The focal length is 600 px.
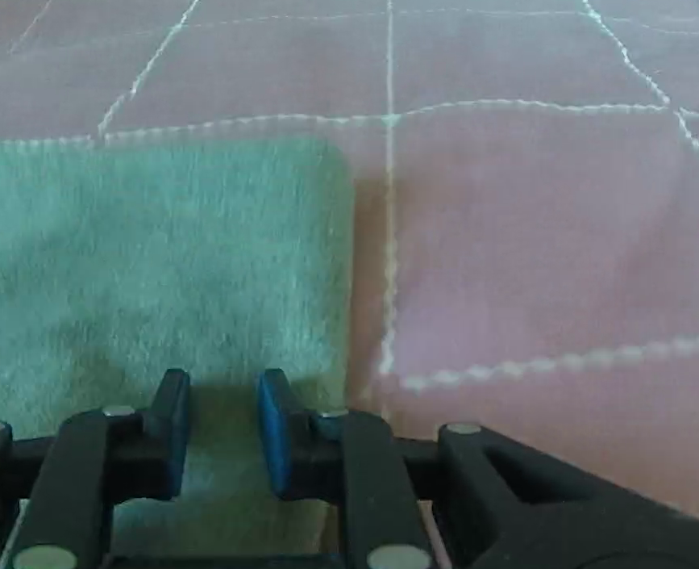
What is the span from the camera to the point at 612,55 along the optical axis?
336 millimetres

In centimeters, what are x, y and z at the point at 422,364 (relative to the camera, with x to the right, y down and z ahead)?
(2.2, 2.3, 17.7)

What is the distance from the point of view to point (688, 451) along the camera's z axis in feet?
0.499

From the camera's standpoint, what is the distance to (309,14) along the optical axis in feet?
1.293

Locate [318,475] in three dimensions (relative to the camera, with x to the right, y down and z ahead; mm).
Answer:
(-5, 33, 101)

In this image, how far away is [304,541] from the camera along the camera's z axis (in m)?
0.124

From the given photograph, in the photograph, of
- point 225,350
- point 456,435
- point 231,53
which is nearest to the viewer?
point 456,435

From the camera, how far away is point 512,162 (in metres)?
0.250

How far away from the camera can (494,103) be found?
0.946 ft

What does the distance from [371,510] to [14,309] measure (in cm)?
13.8

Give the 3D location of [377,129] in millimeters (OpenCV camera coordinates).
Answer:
(14, -71, 277)

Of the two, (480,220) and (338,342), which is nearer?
(338,342)

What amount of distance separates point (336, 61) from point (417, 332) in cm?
21.2

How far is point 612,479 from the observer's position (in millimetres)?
148

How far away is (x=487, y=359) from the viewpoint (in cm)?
17.9

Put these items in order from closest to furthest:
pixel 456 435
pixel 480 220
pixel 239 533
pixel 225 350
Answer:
pixel 456 435
pixel 239 533
pixel 225 350
pixel 480 220

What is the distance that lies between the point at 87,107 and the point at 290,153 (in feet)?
0.618

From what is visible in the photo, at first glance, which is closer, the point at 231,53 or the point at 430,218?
the point at 430,218

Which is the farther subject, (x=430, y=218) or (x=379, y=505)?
(x=430, y=218)

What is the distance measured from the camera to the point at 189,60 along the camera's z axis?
0.354 meters

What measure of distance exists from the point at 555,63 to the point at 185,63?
22.7 cm

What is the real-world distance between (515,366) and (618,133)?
0.505 feet

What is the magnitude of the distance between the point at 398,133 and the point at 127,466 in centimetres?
21.2
